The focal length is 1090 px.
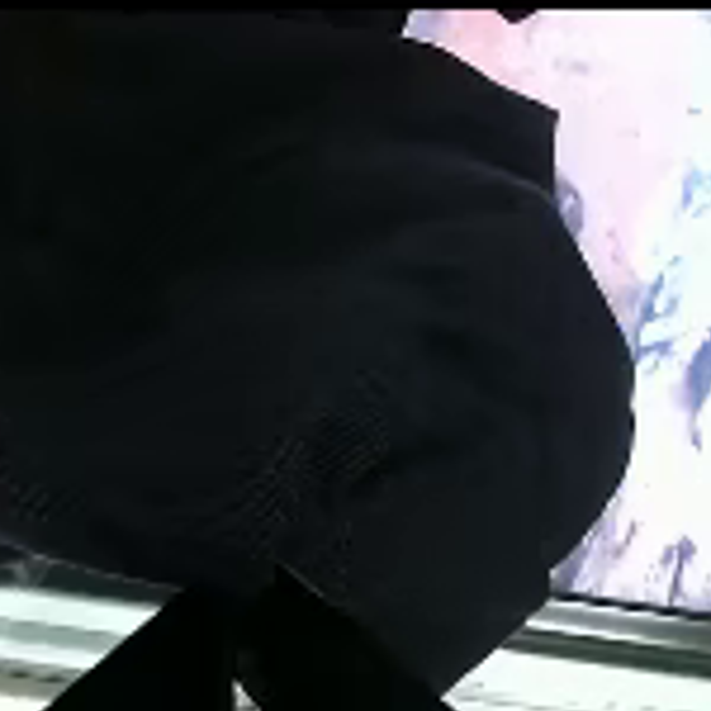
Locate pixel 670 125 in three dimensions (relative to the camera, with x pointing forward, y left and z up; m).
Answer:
(0.411, -0.111, 0.081)

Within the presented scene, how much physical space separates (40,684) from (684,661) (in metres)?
0.263

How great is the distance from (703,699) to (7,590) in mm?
286

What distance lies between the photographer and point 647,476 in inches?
16.86

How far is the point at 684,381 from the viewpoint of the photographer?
424 millimetres

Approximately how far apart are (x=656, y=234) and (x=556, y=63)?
0.071 m

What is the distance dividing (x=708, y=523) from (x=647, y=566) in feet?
0.092

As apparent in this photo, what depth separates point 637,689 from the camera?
17.27 inches

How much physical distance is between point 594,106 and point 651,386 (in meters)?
0.104

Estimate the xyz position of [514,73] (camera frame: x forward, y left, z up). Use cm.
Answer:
(40.8, -5.6, 10.0)

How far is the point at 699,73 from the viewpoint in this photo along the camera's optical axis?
1.342 feet

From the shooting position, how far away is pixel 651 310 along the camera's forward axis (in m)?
0.420

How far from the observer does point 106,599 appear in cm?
43.3

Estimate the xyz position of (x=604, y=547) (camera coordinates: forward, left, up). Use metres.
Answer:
(0.432, -0.097, -0.075)

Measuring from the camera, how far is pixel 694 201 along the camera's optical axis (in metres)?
0.415

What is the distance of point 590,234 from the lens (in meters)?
0.415

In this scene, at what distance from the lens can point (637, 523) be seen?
1.413 ft

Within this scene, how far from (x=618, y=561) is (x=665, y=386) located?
0.071 metres
